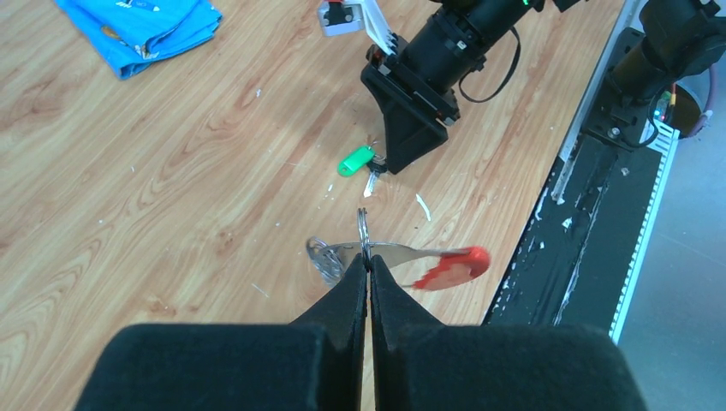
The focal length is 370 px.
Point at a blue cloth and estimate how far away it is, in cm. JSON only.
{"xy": [139, 32], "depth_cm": 43.5}
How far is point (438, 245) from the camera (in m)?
0.403
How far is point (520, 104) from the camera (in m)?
0.474
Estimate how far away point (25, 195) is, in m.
0.387
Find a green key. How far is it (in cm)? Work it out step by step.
Location: (361, 156)
Edges: (339, 173), (371, 148)
Size in the image = √((371 − 339)² + (173 − 148)²) = 41 px
True size ≈ 4.8 cm
Depth = focal length × true size ÷ size in the image = 370 × 4.8 ÷ 41 = 43.3 cm
